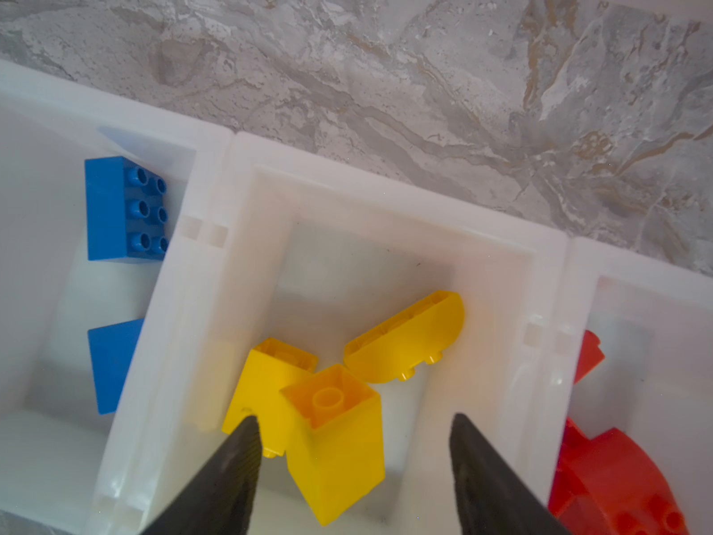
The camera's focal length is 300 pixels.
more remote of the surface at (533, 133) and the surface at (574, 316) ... The surface at (533, 133)
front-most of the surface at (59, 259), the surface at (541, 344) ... The surface at (541, 344)
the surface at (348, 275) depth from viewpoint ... 17.7 cm
